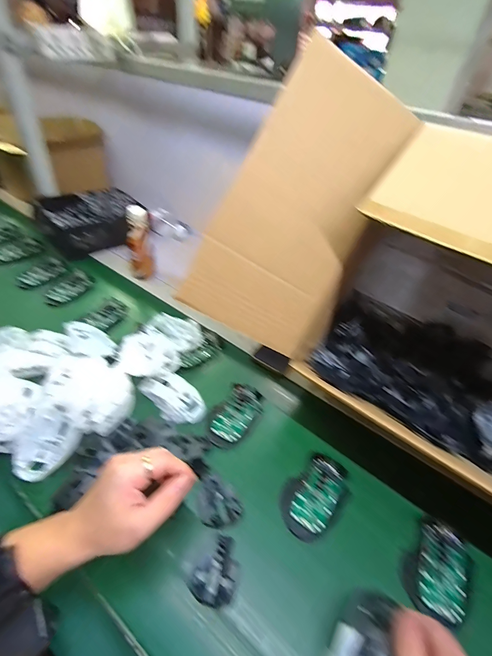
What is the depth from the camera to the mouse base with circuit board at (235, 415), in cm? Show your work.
Edge pixels: (257, 390), (211, 442)
Actual size parallel to the image plane ≈ 11.2 cm
Apparent size = √((257 − 211)² + (442 − 390)²) = 69 px
Focal length ≈ 330 px
Depth = focal length × actual size ÷ apparent size = 330 × 11.2 ÷ 69 = 53.6 cm
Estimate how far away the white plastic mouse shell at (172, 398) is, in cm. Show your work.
Edge pixels: (155, 377), (195, 423)
Actual size parallel to the image plane ≈ 9.9 cm
Apparent size = √((195 − 155)² + (423 − 377)²) = 61 px
Depth = focal length × actual size ÷ apparent size = 330 × 9.9 ÷ 61 = 53.6 cm
